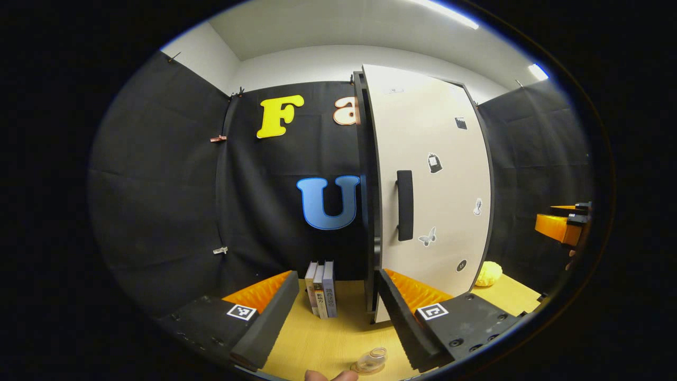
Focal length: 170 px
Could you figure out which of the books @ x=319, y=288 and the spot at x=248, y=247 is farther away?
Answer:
spot at x=248, y=247
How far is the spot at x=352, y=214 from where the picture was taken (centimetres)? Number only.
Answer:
84
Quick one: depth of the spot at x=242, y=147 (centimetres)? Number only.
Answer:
84
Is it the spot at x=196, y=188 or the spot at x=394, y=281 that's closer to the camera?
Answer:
spot at x=394, y=281
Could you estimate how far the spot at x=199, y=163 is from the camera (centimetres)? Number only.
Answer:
66
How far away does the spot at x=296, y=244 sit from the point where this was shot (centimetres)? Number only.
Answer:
85
